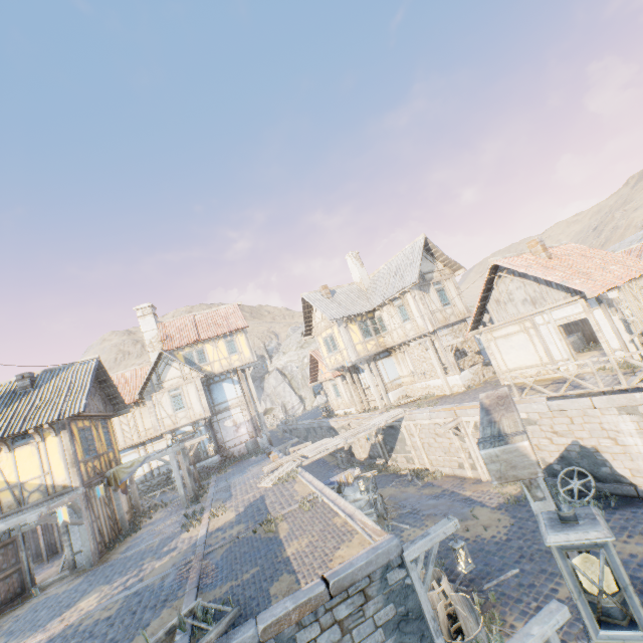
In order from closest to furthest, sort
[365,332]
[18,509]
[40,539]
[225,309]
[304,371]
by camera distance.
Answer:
[18,509] → [40,539] → [365,332] → [225,309] → [304,371]

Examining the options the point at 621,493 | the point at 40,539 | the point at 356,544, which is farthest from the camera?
the point at 40,539

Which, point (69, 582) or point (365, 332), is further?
point (365, 332)

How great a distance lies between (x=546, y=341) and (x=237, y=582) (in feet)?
49.7

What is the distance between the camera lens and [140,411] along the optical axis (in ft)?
81.6

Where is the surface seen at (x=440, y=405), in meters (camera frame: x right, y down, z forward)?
(6.54, 4.61, 17.67)

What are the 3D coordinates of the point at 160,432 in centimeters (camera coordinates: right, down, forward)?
(-1191, 820, 2375)

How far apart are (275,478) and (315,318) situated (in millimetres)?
12707

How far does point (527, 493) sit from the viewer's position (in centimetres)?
284

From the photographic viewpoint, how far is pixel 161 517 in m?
16.1

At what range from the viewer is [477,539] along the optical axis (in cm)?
1103

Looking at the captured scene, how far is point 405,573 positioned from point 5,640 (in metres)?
11.4

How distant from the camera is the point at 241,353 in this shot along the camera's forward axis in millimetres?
27141

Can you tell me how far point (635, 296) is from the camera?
44.5 ft

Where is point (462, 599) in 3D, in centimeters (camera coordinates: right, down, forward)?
(334, 657, 761)

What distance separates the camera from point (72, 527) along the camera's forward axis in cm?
1286

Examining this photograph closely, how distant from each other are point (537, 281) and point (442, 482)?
10.6 meters

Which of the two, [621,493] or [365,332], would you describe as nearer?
[621,493]

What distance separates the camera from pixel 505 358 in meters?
16.5

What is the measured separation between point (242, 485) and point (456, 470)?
10.9 metres

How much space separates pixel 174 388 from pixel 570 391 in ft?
79.6

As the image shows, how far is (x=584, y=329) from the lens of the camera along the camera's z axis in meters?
18.2

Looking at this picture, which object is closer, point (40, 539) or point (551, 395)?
point (551, 395)
